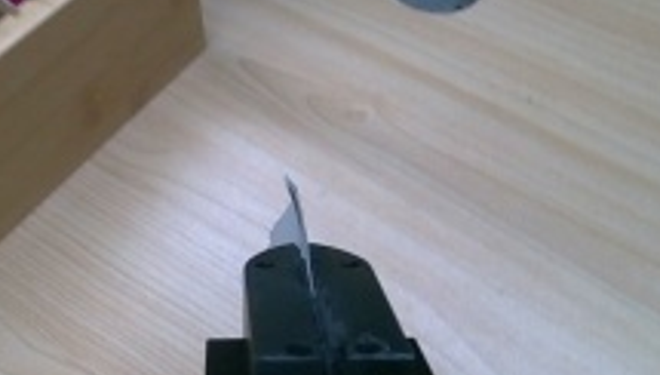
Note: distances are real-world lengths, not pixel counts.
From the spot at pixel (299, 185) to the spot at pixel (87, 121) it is 92 millimetres.
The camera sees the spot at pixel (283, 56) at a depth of 321 millimetres.
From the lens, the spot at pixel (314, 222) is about 272 millimetres away.
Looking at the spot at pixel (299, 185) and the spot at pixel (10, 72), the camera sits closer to the spot at pixel (10, 72).
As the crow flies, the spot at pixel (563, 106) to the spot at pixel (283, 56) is 127 millimetres.
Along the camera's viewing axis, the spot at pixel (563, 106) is 313 millimetres out.
